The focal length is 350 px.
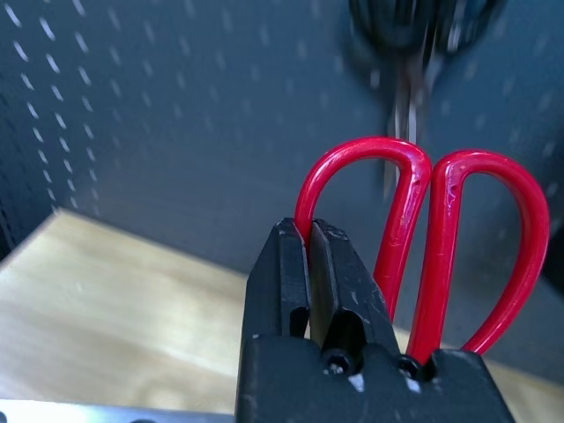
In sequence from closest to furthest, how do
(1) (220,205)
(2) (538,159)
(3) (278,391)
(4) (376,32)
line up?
(3) (278,391) < (4) (376,32) < (2) (538,159) < (1) (220,205)

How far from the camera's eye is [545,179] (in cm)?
24.0

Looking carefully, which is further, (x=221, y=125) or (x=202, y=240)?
(x=202, y=240)

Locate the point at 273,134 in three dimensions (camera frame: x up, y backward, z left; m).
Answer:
(0.058, -0.254, 0.005)

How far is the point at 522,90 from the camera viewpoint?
0.20m

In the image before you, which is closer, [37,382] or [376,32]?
[376,32]

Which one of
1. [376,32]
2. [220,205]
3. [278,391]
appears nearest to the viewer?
[278,391]

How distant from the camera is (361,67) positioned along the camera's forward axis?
21.0cm

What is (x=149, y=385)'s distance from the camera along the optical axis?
0.27m

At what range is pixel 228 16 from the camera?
0.680ft

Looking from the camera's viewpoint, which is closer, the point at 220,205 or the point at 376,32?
the point at 376,32

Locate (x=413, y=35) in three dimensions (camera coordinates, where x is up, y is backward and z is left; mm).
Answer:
(88, -170, -66)

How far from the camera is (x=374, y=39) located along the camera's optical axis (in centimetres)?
17.5

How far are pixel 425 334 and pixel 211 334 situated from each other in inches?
9.58

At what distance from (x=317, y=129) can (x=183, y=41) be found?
0.344 feet

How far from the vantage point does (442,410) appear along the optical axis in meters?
0.06

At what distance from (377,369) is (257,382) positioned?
21 millimetres

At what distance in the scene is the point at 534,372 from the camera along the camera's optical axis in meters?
0.35

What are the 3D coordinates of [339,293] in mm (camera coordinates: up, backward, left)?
(-19, -81, -14)

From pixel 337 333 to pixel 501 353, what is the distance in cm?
37.3

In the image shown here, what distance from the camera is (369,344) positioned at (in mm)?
65

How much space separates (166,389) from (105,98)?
22.9 centimetres

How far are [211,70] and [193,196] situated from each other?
11.5cm
